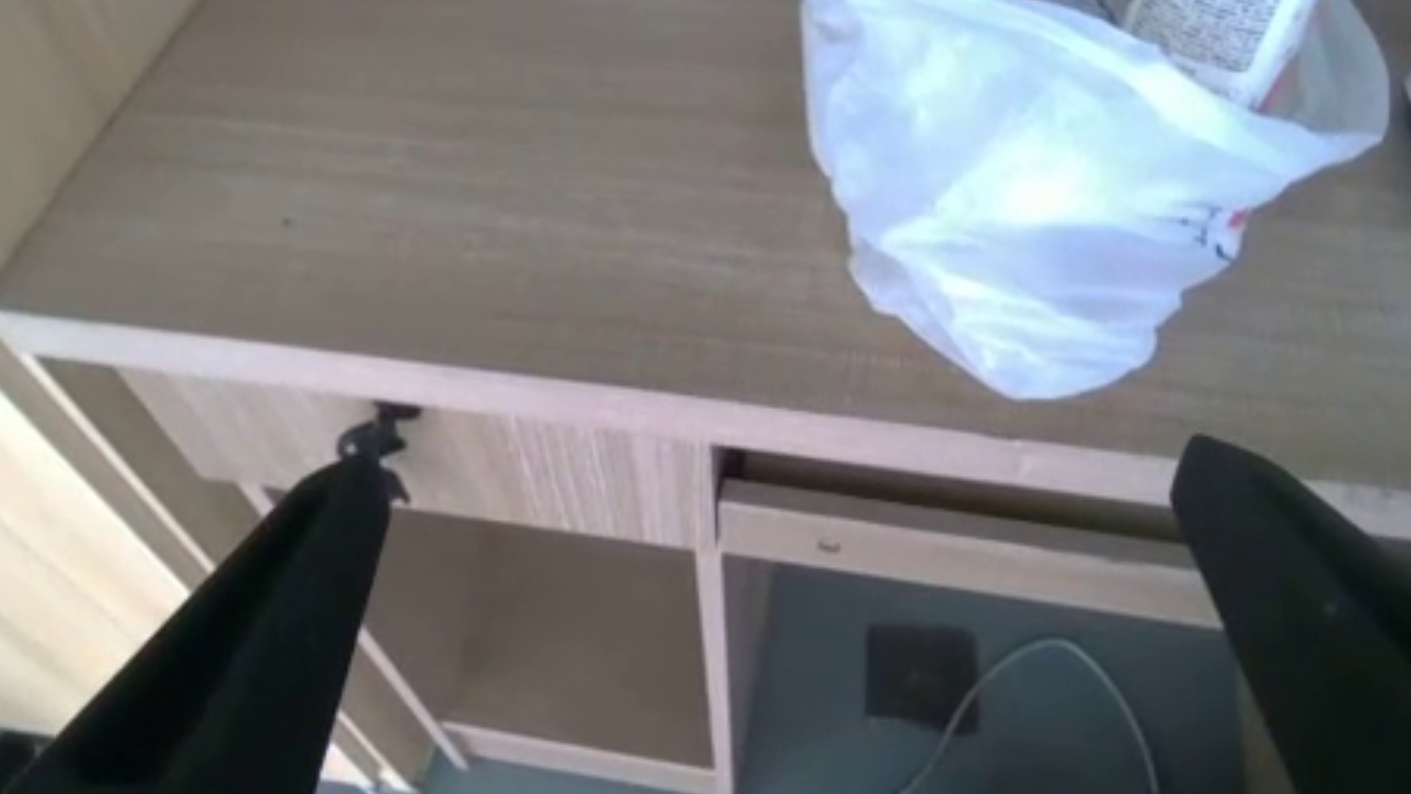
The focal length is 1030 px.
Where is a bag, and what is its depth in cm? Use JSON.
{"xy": [1045, 174], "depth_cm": 33.2}
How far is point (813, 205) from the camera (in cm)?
44.8
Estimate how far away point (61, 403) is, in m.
0.505
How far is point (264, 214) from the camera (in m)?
0.458
